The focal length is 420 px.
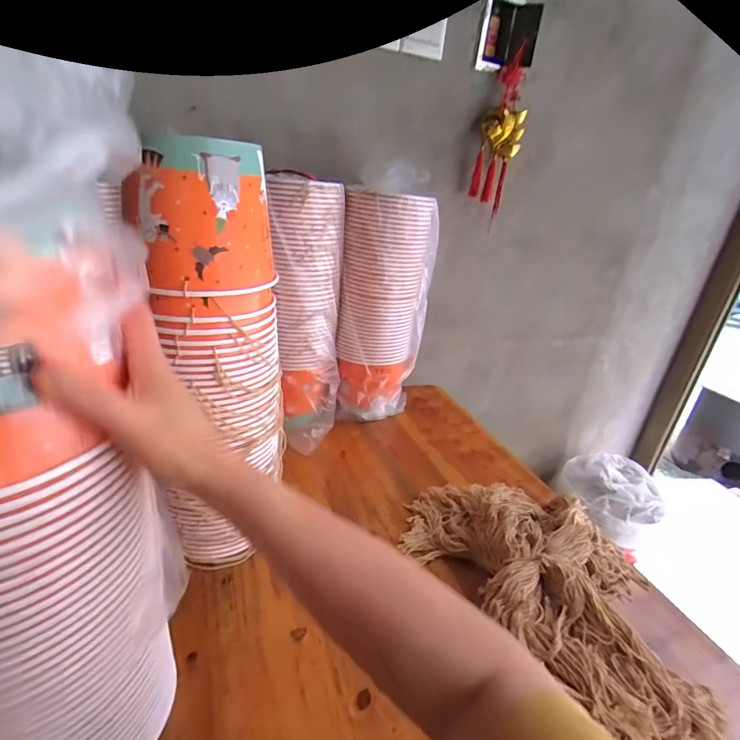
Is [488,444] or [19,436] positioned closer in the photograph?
[19,436]

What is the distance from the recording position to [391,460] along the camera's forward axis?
74.0cm

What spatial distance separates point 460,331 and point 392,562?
3.141 feet

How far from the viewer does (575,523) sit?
533mm

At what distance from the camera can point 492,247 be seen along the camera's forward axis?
1052mm

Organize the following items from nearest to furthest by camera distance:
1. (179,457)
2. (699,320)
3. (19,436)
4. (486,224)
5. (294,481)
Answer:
(19,436)
(179,457)
(294,481)
(486,224)
(699,320)

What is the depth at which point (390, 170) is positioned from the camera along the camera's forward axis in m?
0.71

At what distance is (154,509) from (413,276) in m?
0.57

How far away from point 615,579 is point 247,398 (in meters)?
0.52

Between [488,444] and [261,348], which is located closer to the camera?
[261,348]

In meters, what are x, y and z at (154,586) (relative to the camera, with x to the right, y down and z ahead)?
(-0.177, 0.177, 0.341)

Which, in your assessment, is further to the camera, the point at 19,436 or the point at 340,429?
the point at 340,429

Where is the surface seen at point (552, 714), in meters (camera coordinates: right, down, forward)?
(0.094, 0.177, 0.214)

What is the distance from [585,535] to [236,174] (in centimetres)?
57.9

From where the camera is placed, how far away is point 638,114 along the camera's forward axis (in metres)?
1.09

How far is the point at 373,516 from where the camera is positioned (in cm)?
61.3

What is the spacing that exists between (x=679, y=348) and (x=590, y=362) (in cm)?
46.6

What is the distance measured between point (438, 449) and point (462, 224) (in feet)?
1.78

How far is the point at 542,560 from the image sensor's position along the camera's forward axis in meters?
0.49

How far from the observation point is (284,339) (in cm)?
71.5

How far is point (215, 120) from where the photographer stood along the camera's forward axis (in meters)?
0.72

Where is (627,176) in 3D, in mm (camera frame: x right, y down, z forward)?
(709, -534, 1146)

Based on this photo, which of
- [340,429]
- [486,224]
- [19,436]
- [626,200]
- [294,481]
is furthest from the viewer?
[626,200]
